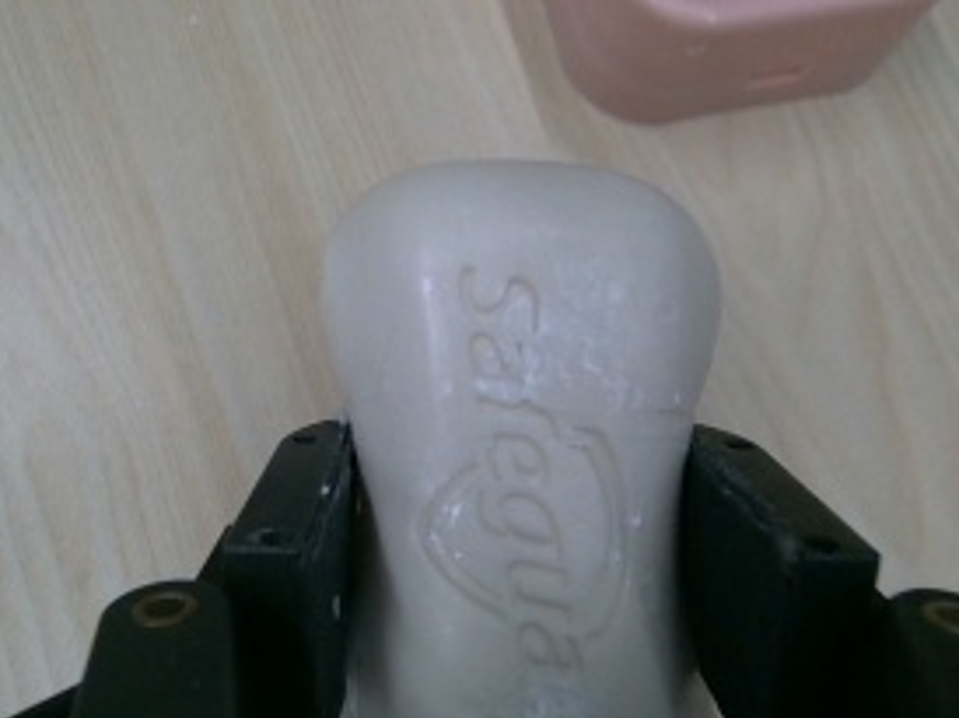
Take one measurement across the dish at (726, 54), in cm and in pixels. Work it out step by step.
Real size ≈ 7.4 cm
Edge pixels: (565, 63), (876, 63)
Size in pixels = 876 - 565 = 311 px
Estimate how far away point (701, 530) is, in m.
0.079
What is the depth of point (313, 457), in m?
0.083
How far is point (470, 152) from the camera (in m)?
0.177
